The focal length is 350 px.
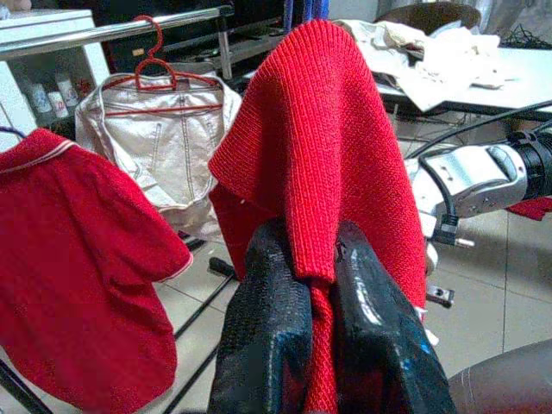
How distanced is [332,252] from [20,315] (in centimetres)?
68.9

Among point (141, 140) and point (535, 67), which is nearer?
point (141, 140)

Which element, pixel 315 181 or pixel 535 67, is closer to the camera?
pixel 315 181

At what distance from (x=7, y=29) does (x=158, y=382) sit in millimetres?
966

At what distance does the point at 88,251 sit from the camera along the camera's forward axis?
56.6 cm

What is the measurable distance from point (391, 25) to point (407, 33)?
5.3 cm

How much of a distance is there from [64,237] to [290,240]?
58.2cm

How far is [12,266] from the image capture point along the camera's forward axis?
0.54 m

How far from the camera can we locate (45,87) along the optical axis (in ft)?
3.55

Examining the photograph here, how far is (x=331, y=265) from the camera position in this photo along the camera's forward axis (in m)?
0.07

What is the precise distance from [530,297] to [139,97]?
1.34 m

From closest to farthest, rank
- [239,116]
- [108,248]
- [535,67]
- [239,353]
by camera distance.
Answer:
[239,353] < [239,116] < [108,248] < [535,67]

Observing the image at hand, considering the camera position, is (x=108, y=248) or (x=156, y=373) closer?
(x=108, y=248)

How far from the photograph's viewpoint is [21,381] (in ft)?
1.92

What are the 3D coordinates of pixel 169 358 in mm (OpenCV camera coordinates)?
(-248, 338, 795)

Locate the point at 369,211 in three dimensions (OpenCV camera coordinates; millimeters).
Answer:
(26, 1, 100)

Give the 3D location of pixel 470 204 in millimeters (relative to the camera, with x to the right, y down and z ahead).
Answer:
(172, -4, 313)

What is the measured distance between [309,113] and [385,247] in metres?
0.05

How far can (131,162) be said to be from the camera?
75.4cm

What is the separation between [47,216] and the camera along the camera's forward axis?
1.701 feet

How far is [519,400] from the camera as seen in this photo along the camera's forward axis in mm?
375

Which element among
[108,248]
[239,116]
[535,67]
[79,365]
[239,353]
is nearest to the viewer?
[239,353]

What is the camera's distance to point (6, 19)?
90.5 centimetres
